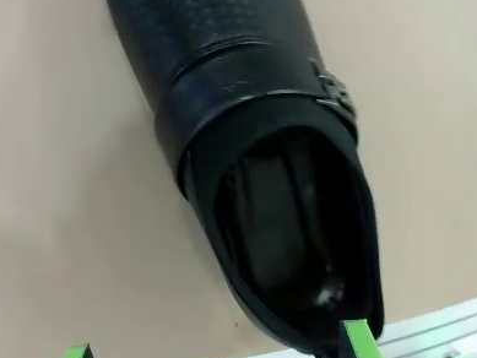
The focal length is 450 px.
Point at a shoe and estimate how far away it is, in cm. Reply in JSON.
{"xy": [227, 99], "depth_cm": 14.1}
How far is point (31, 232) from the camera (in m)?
0.240
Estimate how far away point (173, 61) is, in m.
0.155
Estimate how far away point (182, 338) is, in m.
0.279
